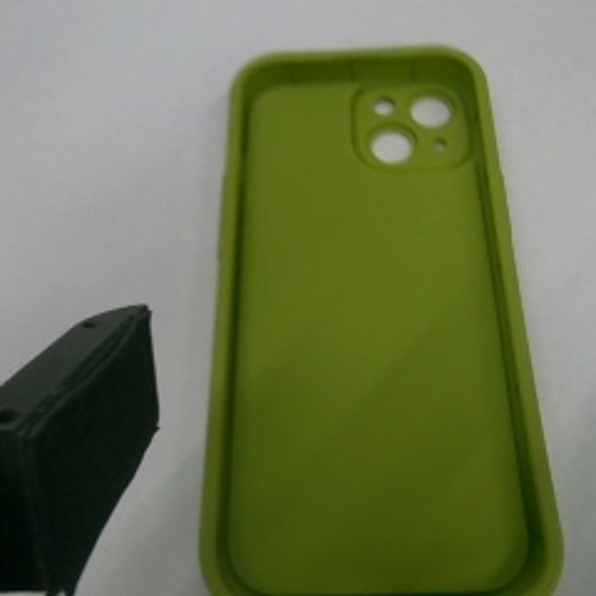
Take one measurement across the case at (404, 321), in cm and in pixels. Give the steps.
Real span: about 7.9 cm
Endpoints: (217, 321), (522, 321)
Span in the image = 522 - 217 = 305 px
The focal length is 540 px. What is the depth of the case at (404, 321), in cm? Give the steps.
Depth = focal length * real span / span in the image = 540 * 7.9 / 305 = 14.0 cm
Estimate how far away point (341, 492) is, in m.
0.127
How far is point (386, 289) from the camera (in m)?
0.147
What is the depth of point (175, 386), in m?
0.140
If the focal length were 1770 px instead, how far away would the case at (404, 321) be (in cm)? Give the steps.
Depth = focal length * real span / span in the image = 1770 * 7.9 / 305 = 45.8 cm
